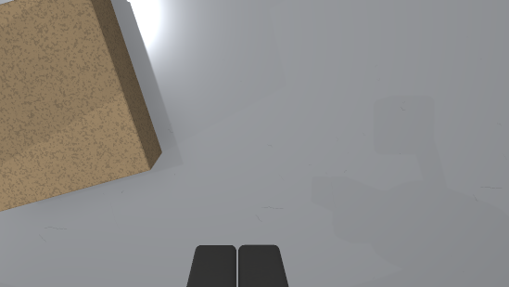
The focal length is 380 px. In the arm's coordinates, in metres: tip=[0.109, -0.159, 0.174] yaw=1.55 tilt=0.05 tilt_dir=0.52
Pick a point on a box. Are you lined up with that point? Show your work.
Box: pixel (41, 100)
Where the gripper would land: (229, 139)
Gap right in the picture ≈ -0.133 m
Gap up in the picture ≈ 0.041 m
Picture right, in the arm's axes = (cos(yaw), sin(yaw)) = (cos(1.55), sin(1.55)) = (0.021, 1.000)
Picture up, in the arm's axes = (-sin(yaw), cos(yaw)) = (-1.000, 0.021)
Move = gap right · picture right + gap up · picture up = -0.133 · (0.021, 1.000) + 0.041 · (-1.000, 0.021) = (-0.044, -0.132) m
Target = tip + move = (0.109, -0.159) + (-0.044, -0.132) = (0.065, -0.291) m
Distance to move = √((-0.044)² + (-0.132)²) = 0.139 m
Lined up (within 0.02 m)? 0.139 ≥ 0.02, so no
